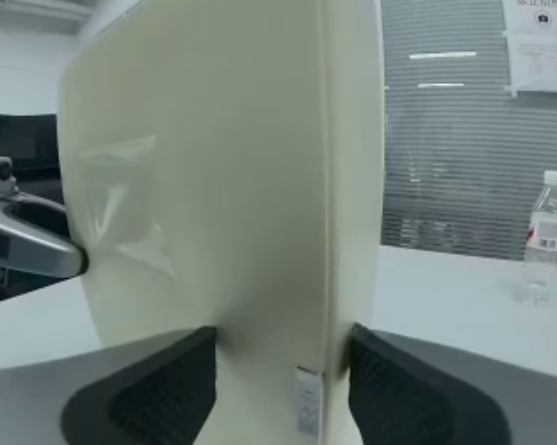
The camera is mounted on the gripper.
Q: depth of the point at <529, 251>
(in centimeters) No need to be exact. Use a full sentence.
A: In camera coordinates, the point at <529, 251> has a depth of 35 cm.
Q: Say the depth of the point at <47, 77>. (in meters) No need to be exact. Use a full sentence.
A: The distance from the camera to the point at <47, 77> is 2.29 m.
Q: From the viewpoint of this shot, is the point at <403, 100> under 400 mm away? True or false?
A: false
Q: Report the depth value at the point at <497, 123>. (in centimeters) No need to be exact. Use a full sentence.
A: Looking through the camera, the point at <497, 123> is about 83 cm away.
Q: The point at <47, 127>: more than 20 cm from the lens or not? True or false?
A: true
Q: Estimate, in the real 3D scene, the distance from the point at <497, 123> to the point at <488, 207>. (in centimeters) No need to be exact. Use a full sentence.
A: The actual distance between the point at <497, 123> and the point at <488, 207> is close to 34 cm.
